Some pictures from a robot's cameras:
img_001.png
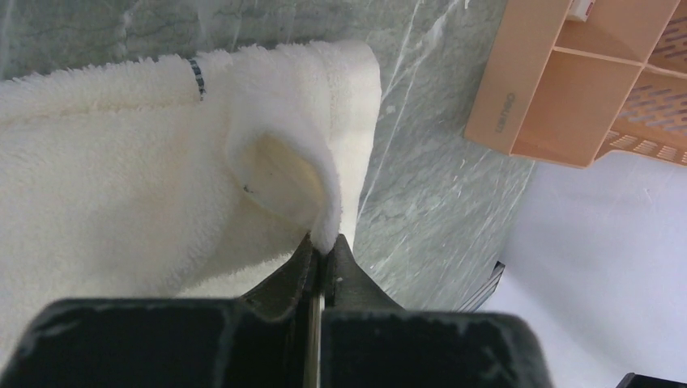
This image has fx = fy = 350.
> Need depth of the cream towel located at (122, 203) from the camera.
10.9cm
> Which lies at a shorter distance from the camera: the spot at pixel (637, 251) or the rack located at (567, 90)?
the rack located at (567, 90)
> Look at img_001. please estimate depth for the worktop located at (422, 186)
28.8cm
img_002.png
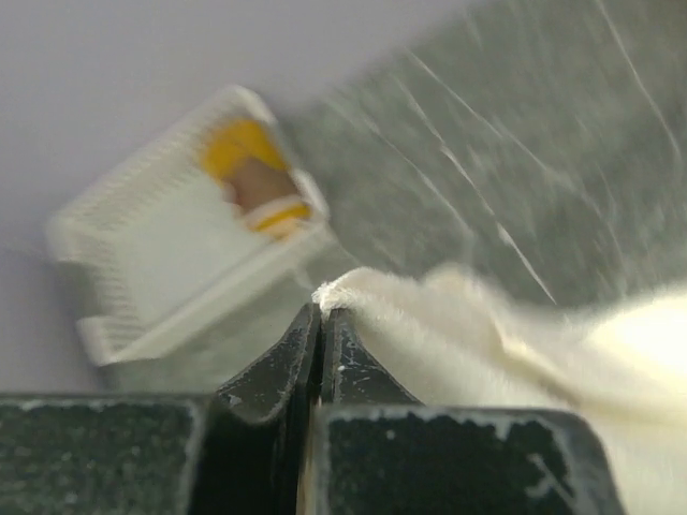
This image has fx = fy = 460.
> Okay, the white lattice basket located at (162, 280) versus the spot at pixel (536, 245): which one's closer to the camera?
the spot at pixel (536, 245)
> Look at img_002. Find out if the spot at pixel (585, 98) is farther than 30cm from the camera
yes
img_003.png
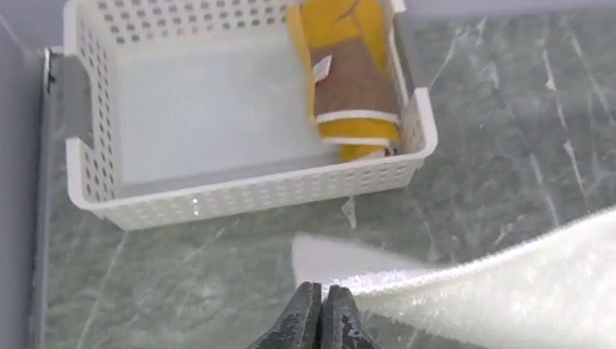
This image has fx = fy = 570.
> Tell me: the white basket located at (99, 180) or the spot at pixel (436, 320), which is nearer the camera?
the spot at pixel (436, 320)
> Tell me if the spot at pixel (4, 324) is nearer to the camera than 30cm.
no
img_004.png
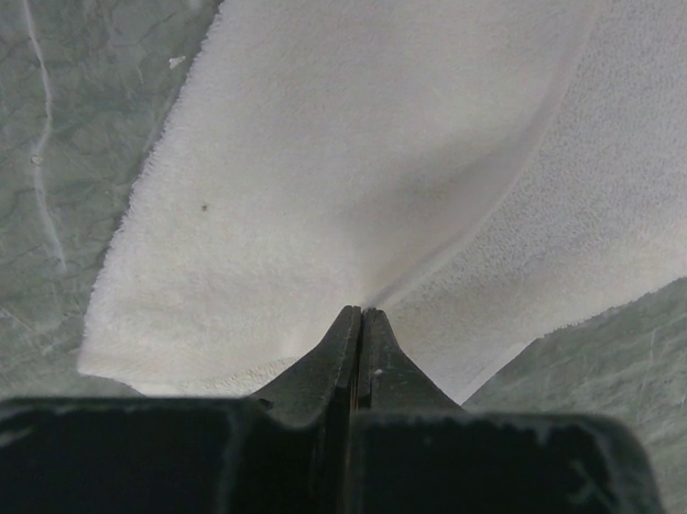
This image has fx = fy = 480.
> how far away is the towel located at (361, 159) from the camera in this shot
15.6cm
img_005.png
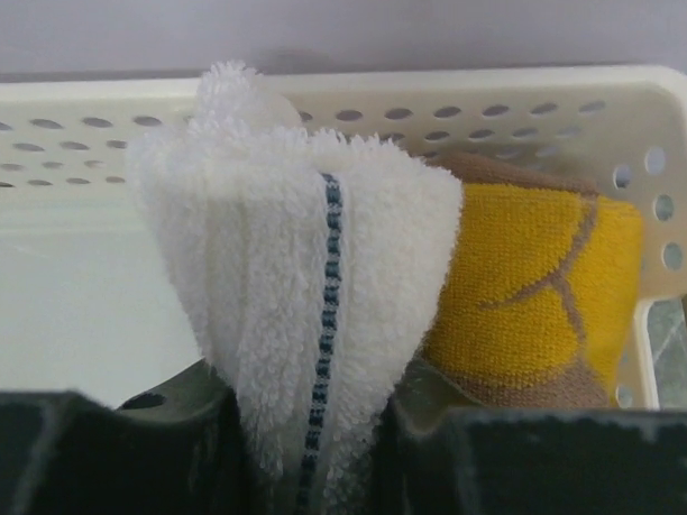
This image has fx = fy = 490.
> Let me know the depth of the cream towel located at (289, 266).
7.8cm
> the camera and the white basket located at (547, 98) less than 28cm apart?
yes
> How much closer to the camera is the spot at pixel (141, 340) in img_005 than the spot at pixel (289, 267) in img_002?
35.4cm
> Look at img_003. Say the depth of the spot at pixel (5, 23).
59.2cm
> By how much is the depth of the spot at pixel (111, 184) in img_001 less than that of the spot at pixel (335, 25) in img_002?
43.0cm
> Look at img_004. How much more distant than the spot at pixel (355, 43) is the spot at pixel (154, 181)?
2.2cm
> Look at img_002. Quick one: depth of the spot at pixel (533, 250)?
49.7cm
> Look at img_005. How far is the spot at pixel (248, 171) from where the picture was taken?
7.8cm
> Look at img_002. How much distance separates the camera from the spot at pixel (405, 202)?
55.2cm
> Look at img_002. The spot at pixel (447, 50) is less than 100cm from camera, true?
yes
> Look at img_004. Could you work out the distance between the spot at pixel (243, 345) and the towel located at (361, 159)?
9.2cm
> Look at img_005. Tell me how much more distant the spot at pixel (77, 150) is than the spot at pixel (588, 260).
2.9cm
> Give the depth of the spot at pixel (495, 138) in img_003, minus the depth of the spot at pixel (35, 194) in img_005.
36.9cm
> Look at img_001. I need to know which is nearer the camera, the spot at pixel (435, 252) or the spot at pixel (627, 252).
the spot at pixel (435, 252)
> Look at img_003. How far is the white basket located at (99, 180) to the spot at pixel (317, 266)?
20.2cm
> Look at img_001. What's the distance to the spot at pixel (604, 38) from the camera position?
25.9cm
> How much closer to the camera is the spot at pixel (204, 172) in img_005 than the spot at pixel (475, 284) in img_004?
10.4cm
